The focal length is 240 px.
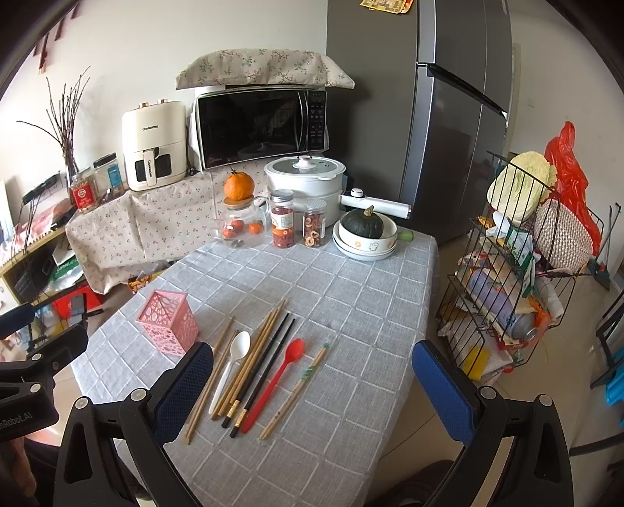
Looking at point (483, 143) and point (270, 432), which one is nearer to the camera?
point (270, 432)

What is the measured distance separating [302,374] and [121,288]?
0.958 metres

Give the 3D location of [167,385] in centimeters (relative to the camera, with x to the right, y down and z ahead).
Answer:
(-5.3, 4.0, 6.9)

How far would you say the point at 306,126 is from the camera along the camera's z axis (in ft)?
2.390

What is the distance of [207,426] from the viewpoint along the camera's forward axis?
287mm

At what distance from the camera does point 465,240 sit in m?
1.206

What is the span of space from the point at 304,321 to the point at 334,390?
15.0 centimetres

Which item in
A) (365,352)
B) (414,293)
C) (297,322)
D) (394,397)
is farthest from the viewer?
(414,293)

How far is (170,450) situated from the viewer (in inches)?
9.55

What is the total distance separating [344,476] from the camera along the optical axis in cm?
24.0

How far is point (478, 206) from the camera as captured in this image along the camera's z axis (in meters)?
1.128

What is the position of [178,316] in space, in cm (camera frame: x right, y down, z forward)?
(-21.6, 6.8, 33.9)

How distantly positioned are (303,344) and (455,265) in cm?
94.9

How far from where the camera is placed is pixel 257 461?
0.254 m

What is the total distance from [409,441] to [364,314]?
379 millimetres

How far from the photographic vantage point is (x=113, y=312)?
72.7 centimetres

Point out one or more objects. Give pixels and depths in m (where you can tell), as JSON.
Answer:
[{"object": "white spoon", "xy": [240, 346], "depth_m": 0.397}, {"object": "wire rack", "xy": [519, 280]}, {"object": "red spoon", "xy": [294, 350], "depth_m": 0.394}, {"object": "pink perforated holder", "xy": [169, 322]}]

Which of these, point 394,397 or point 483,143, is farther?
point 483,143
